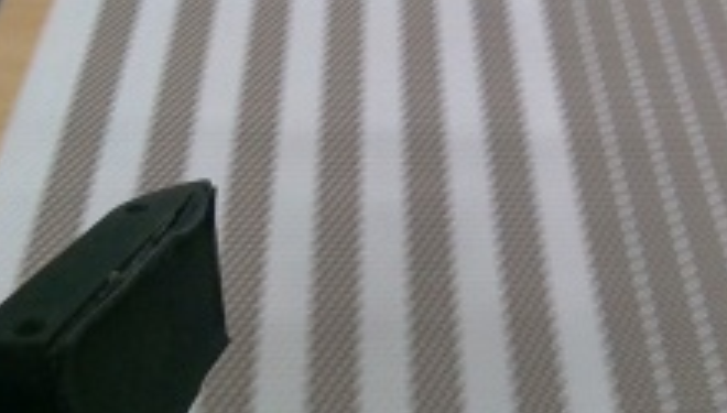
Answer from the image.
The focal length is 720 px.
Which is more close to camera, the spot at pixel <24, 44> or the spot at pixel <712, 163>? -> I'd say the spot at pixel <712, 163>.
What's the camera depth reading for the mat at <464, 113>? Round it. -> About 8 inches from the camera.
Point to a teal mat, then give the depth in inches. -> I can't see the teal mat here.
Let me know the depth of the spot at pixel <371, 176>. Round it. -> Approximately 7 inches.
